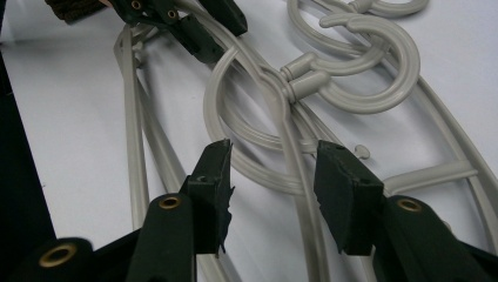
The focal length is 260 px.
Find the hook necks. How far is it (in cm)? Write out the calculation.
Pixel: (304, 76)
Edges: (287, 95), (328, 74)
Size in the image = √((328 − 287)² + (95 − 74)²) = 46 px
Physical size ≈ 3.0 cm
Depth = focal length × physical size / size in the image = 260 × 3.0 / 46 = 17.0 cm
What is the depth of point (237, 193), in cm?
16.7
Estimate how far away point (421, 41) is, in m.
0.216
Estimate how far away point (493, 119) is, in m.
0.172
